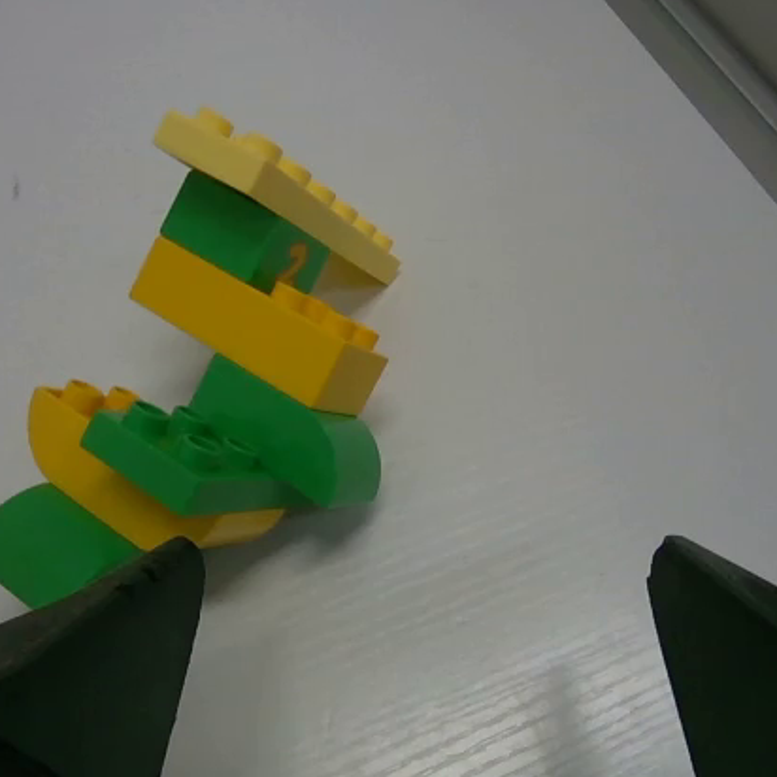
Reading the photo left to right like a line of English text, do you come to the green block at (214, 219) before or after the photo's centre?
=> Before.
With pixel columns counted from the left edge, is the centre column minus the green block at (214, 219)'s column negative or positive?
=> Positive.
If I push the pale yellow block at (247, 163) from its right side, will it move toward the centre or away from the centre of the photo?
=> Away from the centre.
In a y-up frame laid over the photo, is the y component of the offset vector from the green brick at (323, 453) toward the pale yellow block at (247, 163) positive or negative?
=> Positive.
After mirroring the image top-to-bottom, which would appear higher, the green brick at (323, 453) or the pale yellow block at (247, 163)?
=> The green brick.
